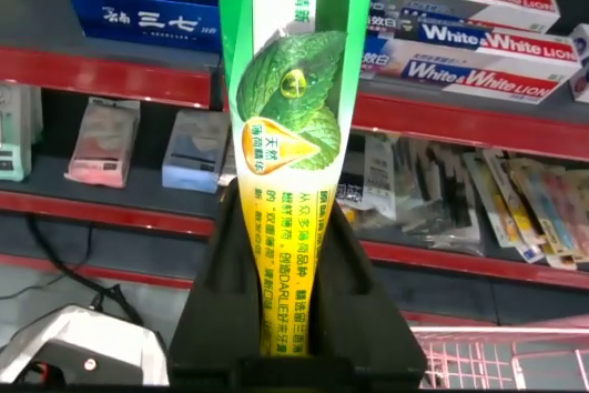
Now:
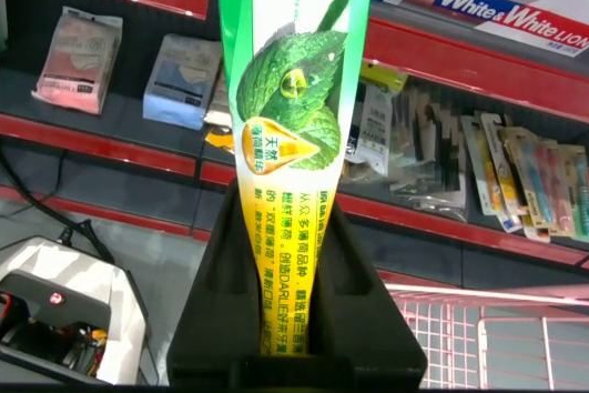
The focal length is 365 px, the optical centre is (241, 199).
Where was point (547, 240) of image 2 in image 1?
[573, 267]
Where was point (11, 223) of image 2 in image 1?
[46, 293]
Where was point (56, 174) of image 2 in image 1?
[85, 245]
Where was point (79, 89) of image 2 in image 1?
[105, 167]
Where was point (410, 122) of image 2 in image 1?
[413, 165]
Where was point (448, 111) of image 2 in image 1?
[449, 150]
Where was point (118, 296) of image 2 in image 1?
[149, 360]
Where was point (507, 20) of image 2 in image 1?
[469, 81]
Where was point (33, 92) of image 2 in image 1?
[65, 174]
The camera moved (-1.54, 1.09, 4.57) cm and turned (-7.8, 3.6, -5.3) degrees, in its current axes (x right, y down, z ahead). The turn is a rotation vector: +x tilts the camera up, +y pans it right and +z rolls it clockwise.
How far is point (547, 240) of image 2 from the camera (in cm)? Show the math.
Same point in image 1: (573, 267)
Lens distortion: too large to triangulate
Depth ≈ 76.7 cm
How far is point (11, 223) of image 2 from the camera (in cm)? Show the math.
Same point in image 1: (46, 293)
Lens distortion: small
Without the rotation = (46, 293) rotated by (7.8, -3.6, 5.3) degrees = (15, 224)
Disparity in x = 15 − 11 = 4 px, too small to triangulate
Depth ≈ 112.2 cm
